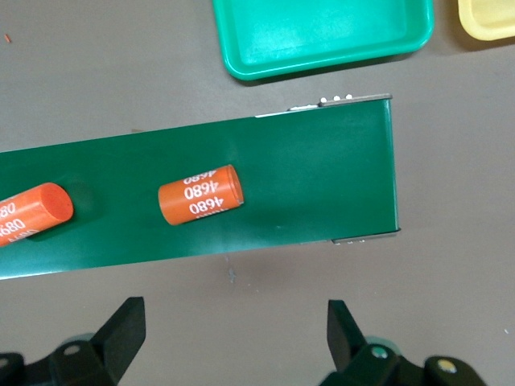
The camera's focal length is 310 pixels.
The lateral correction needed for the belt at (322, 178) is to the right.
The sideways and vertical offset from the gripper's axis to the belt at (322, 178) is 8 cm right and 6 cm up.
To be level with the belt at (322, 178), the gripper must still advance 19 cm.
